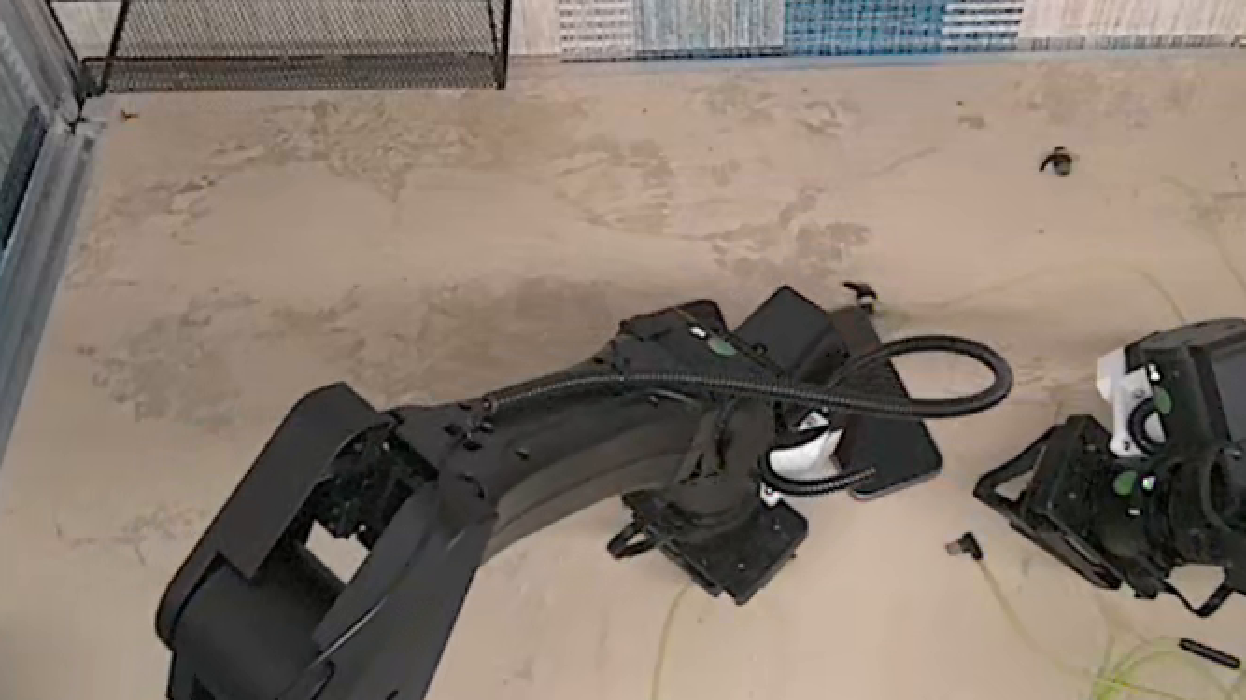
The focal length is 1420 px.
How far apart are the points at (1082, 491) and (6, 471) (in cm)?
73.5
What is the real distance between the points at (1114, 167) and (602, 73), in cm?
44.6
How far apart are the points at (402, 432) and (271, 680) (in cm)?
10.1
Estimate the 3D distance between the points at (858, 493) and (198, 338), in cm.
50.4
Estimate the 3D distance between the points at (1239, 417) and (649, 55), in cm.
68.3
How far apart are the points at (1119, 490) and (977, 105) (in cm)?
49.2
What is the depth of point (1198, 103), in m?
1.21
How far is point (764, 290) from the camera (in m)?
1.09
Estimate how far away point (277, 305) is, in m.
1.09
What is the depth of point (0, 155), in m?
1.18
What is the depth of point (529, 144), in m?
1.19
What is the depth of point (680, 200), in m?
1.15
